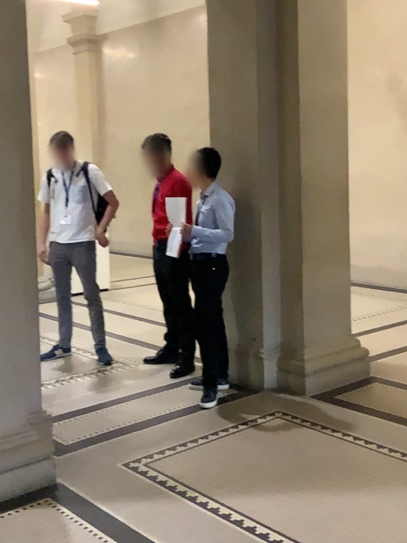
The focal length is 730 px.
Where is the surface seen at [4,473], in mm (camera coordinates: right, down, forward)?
(-967, 975, 3650)

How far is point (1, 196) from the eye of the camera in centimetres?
360

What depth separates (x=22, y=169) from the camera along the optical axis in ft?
12.1

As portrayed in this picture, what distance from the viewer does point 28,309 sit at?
3775 millimetres

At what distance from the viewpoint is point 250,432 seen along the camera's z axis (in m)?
4.38

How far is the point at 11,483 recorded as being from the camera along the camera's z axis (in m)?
3.65

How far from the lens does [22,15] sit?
3.59 metres

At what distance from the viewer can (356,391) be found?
5.02 m

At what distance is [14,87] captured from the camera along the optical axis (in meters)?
3.60

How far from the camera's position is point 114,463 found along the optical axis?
395 cm

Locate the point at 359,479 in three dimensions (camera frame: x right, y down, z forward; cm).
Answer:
(77, 102, 369)
